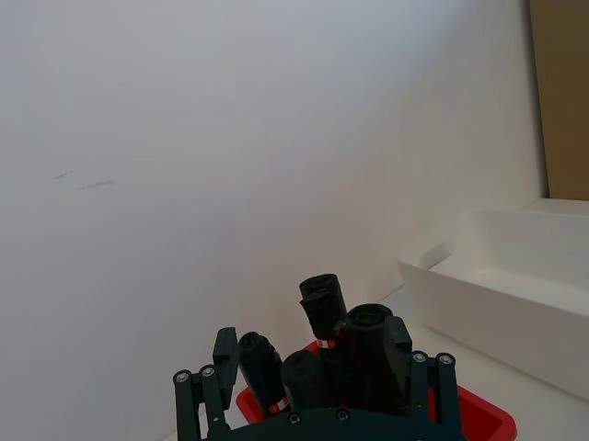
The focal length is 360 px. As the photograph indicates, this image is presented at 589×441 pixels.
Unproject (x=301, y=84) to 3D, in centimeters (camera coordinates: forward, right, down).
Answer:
(53.5, 0.8, -19.4)

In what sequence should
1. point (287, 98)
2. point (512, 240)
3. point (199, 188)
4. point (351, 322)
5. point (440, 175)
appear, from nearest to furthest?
point (351, 322) < point (199, 188) < point (287, 98) < point (512, 240) < point (440, 175)

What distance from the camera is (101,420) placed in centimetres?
45.2

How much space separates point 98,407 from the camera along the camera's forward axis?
449 millimetres

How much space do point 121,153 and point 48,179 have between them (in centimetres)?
8.1

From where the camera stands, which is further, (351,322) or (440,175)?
(440,175)

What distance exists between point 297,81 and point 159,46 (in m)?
0.193

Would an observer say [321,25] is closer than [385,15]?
Yes

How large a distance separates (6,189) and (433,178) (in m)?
0.642

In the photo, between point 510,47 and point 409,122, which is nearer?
point 409,122

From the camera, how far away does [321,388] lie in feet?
0.940

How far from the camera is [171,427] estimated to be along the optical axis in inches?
19.52

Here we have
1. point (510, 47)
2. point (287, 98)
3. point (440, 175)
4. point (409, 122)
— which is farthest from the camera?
point (510, 47)

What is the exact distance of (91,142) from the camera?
0.418 m

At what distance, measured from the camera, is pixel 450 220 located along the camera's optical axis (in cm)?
59.5

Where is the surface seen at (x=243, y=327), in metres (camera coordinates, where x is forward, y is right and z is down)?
(0.530, -0.077, 0.165)

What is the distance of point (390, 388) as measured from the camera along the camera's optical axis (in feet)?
1.096

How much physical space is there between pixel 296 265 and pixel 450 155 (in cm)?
37.7

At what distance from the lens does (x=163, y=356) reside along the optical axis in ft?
1.575

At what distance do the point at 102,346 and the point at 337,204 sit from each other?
15.02 inches

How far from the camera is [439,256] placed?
1.925 ft

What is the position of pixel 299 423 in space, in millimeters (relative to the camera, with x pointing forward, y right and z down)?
(128, 1, 74)

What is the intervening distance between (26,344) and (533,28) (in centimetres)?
102.6
